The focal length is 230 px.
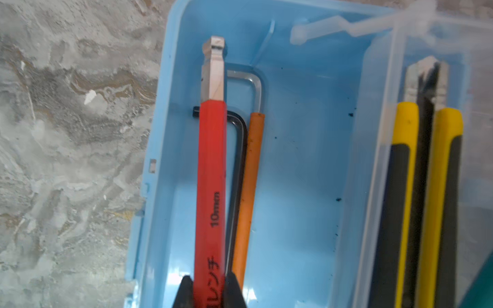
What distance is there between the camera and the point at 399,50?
115 millimetres

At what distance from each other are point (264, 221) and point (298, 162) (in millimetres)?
53

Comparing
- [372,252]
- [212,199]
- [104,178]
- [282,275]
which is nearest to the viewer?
[212,199]

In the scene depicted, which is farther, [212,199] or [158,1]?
[158,1]

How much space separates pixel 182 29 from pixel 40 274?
211 mm

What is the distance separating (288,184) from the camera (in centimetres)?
19.7

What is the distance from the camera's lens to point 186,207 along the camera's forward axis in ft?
0.59

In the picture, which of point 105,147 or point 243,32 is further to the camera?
point 105,147

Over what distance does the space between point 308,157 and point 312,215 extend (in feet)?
0.14

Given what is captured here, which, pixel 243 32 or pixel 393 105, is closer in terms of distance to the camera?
pixel 393 105

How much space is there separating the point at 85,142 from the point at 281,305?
0.20 meters

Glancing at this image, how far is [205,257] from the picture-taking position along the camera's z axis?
81mm

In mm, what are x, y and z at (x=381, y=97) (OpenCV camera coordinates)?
(60, -24, 120)

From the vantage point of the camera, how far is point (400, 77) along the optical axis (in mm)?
122

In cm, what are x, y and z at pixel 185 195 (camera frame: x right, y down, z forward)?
(-5.1, 3.1, 18.0)

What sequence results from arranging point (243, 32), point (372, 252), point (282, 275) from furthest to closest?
point (282, 275)
point (243, 32)
point (372, 252)

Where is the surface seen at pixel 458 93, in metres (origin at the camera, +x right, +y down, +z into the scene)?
(0.100, -0.027, 0.134)

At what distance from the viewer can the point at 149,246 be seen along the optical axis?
11.2cm

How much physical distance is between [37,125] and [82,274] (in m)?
0.12

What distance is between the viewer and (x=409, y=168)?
0.374 feet

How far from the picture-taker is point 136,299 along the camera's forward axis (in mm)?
109

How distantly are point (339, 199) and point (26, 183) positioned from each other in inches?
10.19

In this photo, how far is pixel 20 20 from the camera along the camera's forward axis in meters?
0.16
